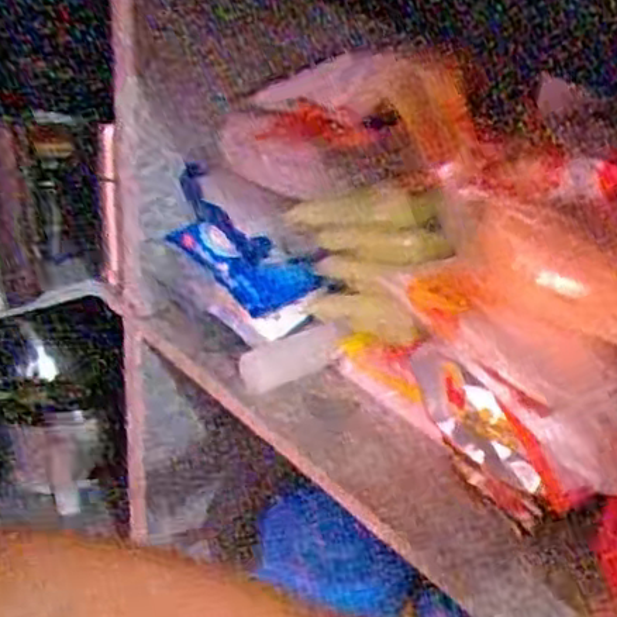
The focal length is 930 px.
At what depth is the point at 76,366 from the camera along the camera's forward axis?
1185 millimetres

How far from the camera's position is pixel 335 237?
77.0 centimetres

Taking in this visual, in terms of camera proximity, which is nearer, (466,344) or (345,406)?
(466,344)

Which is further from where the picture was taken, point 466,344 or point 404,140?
point 404,140

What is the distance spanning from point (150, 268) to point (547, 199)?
0.368 metres

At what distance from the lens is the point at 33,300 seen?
2.927 ft

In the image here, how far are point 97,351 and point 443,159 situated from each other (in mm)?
614

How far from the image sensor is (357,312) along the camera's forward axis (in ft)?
2.538

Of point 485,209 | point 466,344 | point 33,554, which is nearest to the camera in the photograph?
point 33,554

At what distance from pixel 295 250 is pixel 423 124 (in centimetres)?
15.5

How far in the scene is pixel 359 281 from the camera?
30.19 inches

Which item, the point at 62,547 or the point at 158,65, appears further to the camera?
the point at 158,65

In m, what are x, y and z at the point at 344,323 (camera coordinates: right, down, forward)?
(0.030, 0.013, 0.781)

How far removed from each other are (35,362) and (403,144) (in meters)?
0.658

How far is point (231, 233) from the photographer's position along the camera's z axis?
32.02 inches

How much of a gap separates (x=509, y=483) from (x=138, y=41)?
49.4 cm

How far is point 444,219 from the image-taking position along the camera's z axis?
2.323 feet

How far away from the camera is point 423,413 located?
0.704m

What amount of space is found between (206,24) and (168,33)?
1.80 inches

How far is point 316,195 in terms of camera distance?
2.543ft

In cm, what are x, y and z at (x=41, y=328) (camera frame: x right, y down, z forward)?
(-33.4, 2.6, 116.6)

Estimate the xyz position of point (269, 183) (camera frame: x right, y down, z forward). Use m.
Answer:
(-0.033, -0.105, 0.788)

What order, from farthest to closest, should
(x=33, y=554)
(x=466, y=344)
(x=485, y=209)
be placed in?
(x=485, y=209)
(x=466, y=344)
(x=33, y=554)
